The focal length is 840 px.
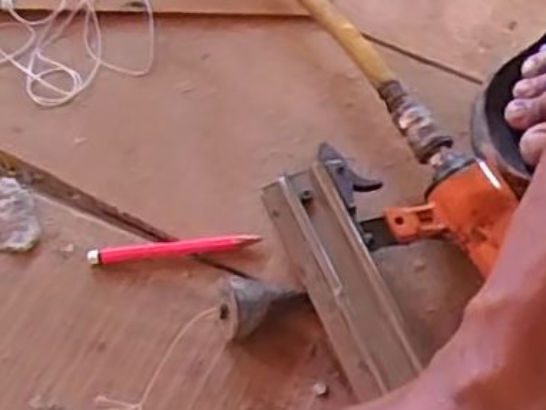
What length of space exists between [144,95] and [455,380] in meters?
0.312

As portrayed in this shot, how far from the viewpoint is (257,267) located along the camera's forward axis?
503 millimetres

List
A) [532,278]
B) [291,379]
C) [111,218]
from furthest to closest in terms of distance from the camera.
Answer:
[111,218] → [291,379] → [532,278]

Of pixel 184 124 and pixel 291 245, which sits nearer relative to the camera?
pixel 291 245

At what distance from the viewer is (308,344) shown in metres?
0.481

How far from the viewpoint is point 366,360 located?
449 millimetres

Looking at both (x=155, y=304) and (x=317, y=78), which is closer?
(x=155, y=304)

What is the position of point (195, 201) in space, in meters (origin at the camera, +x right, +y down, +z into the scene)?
(-0.048, -0.002, 0.522)

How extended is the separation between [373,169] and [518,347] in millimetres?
231

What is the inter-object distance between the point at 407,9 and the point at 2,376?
359 mm

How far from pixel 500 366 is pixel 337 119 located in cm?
26.1

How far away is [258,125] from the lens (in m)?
0.542

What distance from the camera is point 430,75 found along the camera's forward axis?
1.836 ft

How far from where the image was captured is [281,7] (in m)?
0.576

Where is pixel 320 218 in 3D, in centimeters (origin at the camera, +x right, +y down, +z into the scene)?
(2.7, 0.8, 48.4)

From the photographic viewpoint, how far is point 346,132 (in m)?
0.537

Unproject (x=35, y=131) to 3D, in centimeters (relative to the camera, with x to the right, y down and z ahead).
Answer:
(-15.6, -4.8, 54.5)

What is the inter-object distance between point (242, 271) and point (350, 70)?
0.521ft

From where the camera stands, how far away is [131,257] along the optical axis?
50.3cm

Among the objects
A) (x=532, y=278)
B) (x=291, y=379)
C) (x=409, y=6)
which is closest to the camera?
(x=532, y=278)

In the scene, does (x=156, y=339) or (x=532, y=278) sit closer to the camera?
(x=532, y=278)

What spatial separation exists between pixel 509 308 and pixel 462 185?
0.168m

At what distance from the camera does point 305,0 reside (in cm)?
57.1
